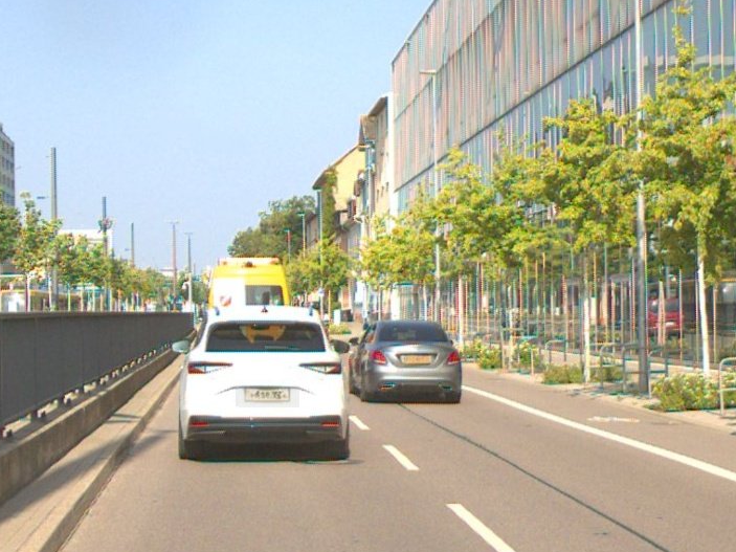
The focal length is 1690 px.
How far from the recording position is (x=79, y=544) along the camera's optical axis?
12293mm

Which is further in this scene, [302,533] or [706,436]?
[706,436]

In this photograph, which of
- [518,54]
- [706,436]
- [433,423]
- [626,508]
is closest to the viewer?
[626,508]

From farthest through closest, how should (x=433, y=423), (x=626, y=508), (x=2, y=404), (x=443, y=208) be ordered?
(x=443, y=208) → (x=433, y=423) → (x=626, y=508) → (x=2, y=404)

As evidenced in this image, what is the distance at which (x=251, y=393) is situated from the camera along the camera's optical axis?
17014 mm

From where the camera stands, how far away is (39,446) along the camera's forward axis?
15.0 meters

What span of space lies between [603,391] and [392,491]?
2053 centimetres

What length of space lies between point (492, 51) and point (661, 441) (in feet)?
165

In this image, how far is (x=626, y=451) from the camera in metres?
21.0

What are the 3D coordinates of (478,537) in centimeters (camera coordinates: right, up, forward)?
(83, -187, 1265)

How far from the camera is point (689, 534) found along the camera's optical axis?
42.5 ft

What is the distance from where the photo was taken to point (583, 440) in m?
23.0

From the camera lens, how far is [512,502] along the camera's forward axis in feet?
50.1

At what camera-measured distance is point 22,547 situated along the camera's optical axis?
35.9 feet

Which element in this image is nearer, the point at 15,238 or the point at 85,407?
the point at 85,407

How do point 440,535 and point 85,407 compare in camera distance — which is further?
point 85,407

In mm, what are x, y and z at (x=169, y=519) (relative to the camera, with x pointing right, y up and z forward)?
(-1640, -1910, 13968)

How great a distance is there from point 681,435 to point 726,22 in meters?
17.2

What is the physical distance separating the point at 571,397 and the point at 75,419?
18.0m

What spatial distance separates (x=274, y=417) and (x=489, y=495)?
2.50 metres

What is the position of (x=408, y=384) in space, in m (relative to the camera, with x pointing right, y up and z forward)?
(0.70, -1.78, 28.99)

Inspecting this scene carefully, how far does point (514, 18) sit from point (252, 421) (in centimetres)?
5197

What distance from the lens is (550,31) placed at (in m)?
59.5
